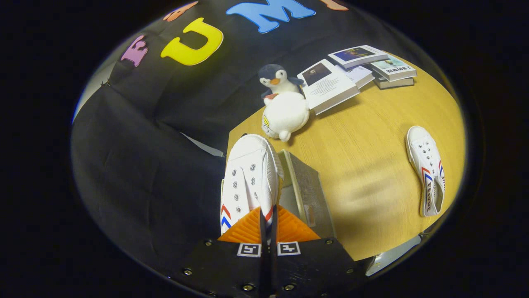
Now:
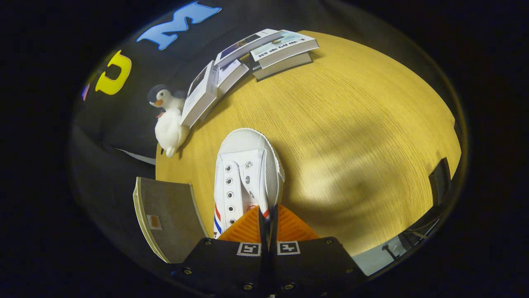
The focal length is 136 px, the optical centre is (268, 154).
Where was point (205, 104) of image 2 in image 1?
[348, 95]
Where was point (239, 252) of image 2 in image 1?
on the gripper
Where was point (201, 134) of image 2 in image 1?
[332, 123]
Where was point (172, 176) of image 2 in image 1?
hidden
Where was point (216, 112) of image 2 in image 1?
[348, 105]
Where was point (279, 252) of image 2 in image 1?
on the gripper
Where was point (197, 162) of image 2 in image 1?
[331, 150]
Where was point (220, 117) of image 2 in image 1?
[357, 111]
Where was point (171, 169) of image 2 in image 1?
hidden
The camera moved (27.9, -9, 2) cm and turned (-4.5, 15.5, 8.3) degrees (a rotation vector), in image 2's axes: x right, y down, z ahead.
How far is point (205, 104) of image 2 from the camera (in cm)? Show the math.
Same point in image 1: (348, 95)
Lens distortion: too large to triangulate
Estimated depth: about 31.4 cm
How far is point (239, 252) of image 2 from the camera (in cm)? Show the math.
Same point in image 1: it moves with the camera, so can't triangulate
Estimated depth: about 5.9 cm
